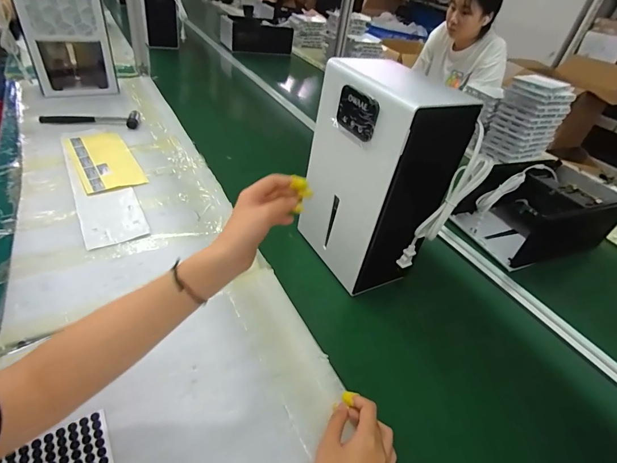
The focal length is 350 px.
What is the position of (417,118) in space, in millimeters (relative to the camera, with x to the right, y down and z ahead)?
(135, -141, 438)

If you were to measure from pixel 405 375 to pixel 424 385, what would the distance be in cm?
3.5

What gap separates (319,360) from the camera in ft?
1.656

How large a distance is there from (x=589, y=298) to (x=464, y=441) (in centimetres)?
65.4

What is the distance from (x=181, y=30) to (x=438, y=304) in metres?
1.794

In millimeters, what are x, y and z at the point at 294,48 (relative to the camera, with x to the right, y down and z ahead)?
(-80, -1076, 2074)

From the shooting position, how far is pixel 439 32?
155.1cm

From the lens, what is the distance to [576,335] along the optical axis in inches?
25.07

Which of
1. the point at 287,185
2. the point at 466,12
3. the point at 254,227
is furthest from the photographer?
the point at 466,12

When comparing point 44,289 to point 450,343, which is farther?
point 450,343

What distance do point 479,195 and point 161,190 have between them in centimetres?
74.1

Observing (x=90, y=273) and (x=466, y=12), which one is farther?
(x=466, y=12)

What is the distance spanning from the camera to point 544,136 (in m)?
1.167

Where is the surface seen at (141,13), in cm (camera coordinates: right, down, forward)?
(-69.5, -90.4, 146.9)

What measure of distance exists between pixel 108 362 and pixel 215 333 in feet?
0.613

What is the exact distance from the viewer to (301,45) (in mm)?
2123

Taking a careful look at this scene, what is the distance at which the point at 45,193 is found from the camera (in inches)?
28.77

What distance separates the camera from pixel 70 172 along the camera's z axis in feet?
2.546

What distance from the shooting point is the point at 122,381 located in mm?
453

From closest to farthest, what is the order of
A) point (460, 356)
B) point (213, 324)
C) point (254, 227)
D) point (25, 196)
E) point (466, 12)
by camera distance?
1. point (254, 227)
2. point (213, 324)
3. point (460, 356)
4. point (25, 196)
5. point (466, 12)

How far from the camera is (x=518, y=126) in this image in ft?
3.631

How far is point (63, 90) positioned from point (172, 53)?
32.05 inches

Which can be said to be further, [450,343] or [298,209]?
[450,343]
